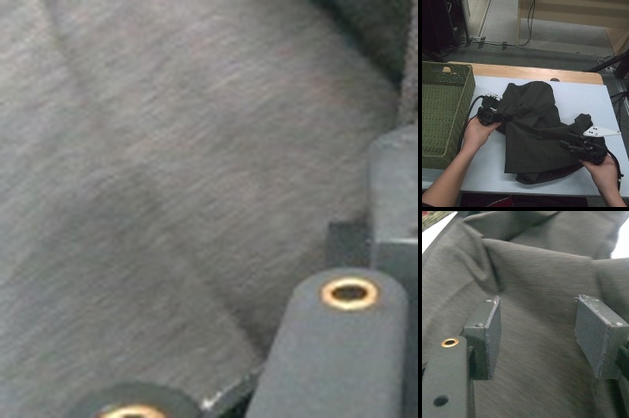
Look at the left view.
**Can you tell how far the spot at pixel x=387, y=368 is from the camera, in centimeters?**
About 6.4 centimeters.

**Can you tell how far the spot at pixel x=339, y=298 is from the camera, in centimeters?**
About 7.7 centimeters.

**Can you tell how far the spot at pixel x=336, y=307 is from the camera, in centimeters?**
About 7.3 centimeters.

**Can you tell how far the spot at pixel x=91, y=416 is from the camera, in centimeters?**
About 6.6 centimeters.

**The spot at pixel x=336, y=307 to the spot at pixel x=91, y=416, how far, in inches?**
About 1.0 inches.

